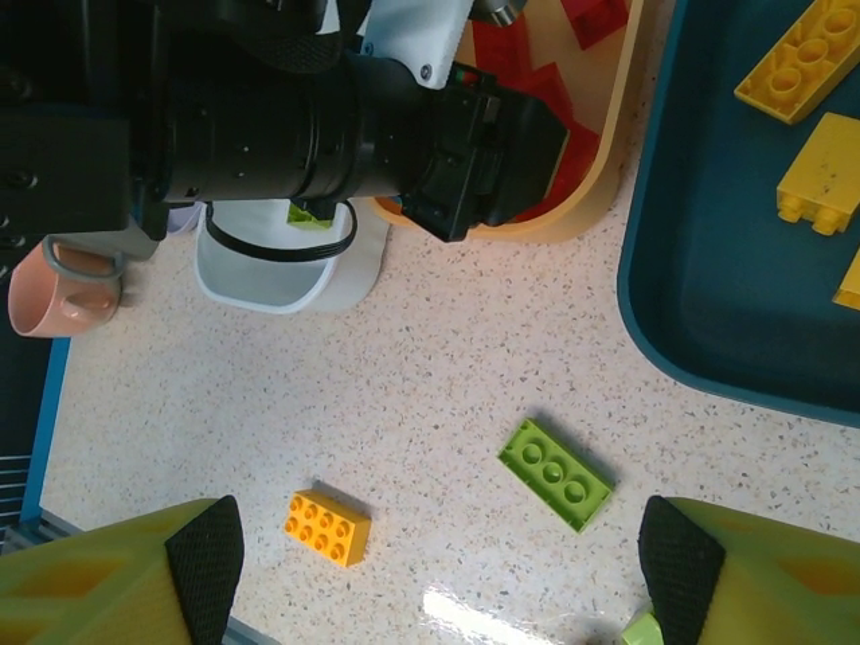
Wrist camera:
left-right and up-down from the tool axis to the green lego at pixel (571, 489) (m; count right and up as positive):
+0.077, -0.142
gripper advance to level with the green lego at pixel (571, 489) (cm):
15.9
